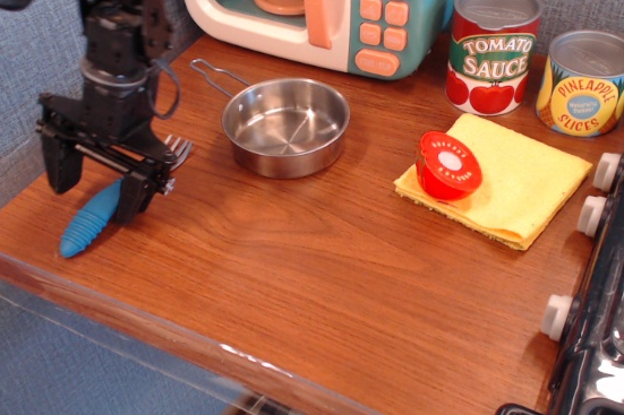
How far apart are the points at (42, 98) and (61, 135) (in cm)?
2.6
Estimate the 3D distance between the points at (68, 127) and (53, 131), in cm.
1.3
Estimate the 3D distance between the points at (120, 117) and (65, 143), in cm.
5.5
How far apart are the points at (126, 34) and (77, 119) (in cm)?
8.1
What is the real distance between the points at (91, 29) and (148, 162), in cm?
9.2
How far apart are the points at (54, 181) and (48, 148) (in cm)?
2.7
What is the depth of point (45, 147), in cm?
46.9
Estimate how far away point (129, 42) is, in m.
0.409
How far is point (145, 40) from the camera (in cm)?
41.0
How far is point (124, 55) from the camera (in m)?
0.414
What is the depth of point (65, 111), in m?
0.459
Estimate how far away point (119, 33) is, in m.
0.406
